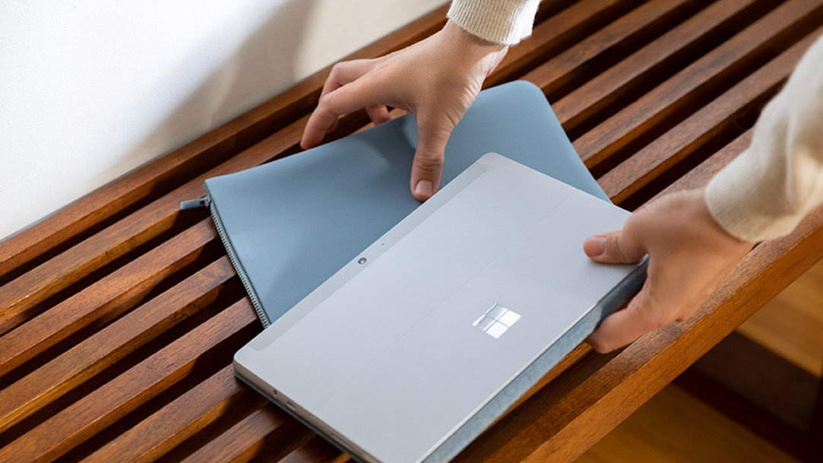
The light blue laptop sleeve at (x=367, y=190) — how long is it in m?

0.275

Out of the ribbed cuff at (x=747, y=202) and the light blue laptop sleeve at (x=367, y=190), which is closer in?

ribbed cuff

